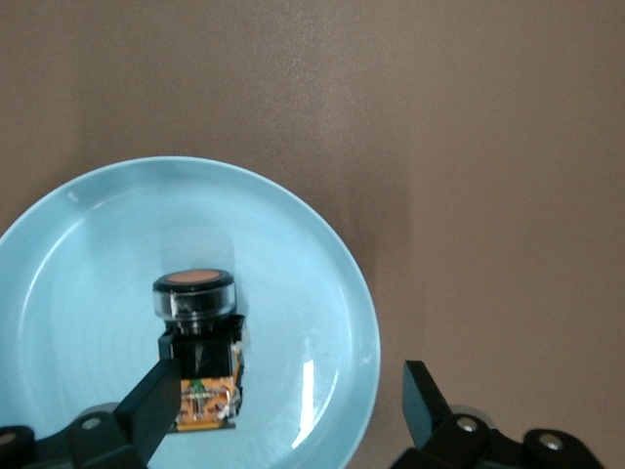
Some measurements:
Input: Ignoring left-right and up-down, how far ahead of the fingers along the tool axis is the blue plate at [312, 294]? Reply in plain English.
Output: Looking down the gripper's axis, the fingertips are behind the blue plate at [312, 294] by 1.1 in.
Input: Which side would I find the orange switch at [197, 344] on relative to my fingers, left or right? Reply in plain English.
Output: In this image, the orange switch at [197, 344] sits on the gripper's left.
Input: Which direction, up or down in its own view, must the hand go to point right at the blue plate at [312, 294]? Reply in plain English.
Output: For the jaws to point directly at the blue plate at [312, 294], the camera frame direction is up.
